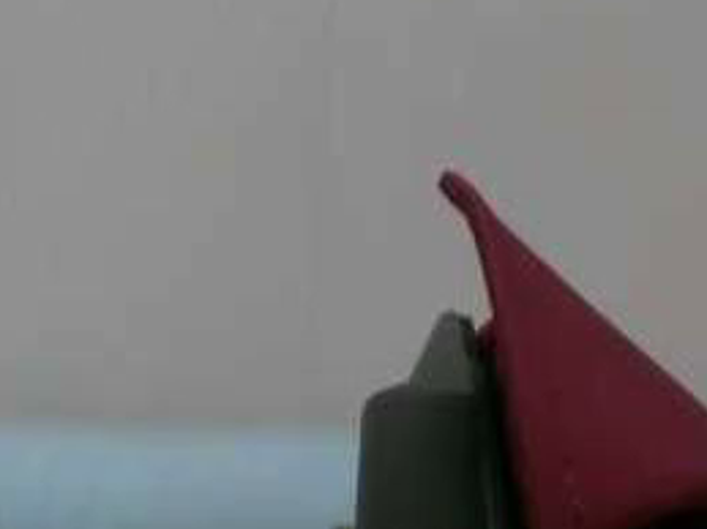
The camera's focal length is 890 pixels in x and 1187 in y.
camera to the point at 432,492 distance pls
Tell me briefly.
Close to 10.2 cm.
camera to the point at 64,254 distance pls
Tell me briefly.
Close to 61.1 cm.
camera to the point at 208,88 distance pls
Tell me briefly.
Close to 61.7 cm.
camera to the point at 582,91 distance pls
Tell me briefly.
Close to 66.4 cm.
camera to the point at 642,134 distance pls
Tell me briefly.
Close to 67.6 cm.
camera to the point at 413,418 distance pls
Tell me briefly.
Close to 11.2 cm.
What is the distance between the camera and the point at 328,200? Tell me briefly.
Roughly 64.0 cm from the viewpoint.
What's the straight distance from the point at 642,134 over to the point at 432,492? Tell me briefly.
About 62.0 cm, straight-line.
